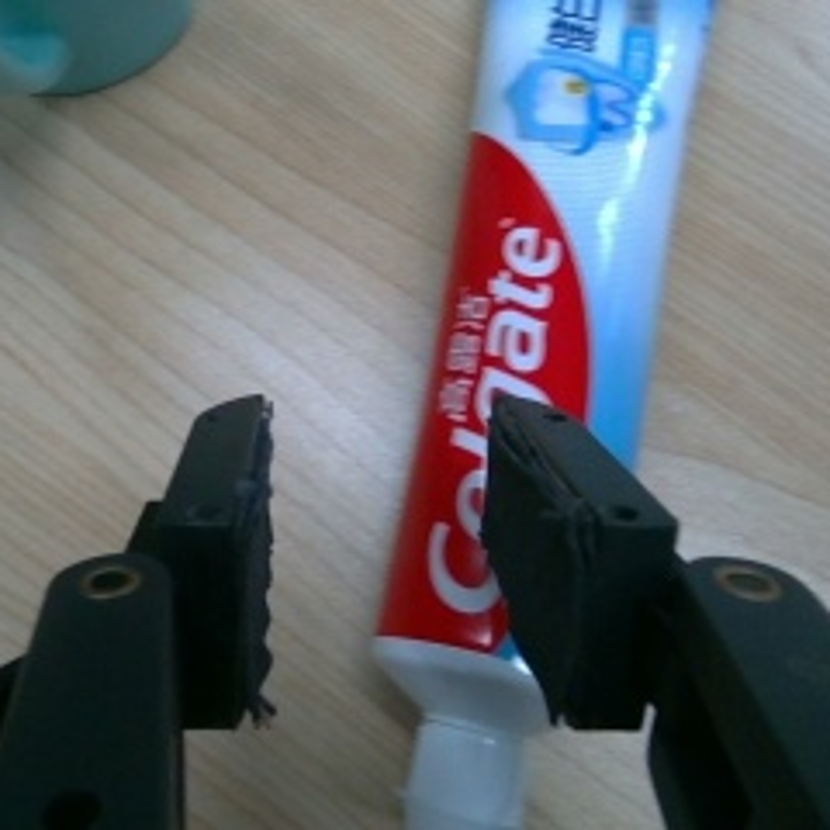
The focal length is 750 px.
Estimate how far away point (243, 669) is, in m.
0.076
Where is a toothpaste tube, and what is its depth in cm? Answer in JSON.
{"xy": [593, 60], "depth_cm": 15.7}
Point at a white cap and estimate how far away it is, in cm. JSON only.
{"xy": [468, 769], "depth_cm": 12.0}
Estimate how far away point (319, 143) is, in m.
0.184
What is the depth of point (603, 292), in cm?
13.8
